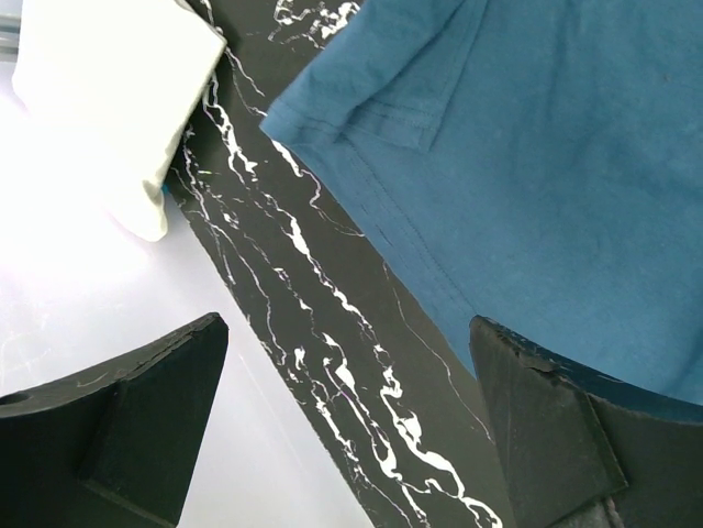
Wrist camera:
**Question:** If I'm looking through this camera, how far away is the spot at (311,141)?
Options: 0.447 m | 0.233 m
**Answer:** 0.233 m

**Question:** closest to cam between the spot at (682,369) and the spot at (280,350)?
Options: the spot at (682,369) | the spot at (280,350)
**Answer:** the spot at (682,369)

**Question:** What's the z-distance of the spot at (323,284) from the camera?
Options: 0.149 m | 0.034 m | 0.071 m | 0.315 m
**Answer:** 0.315 m

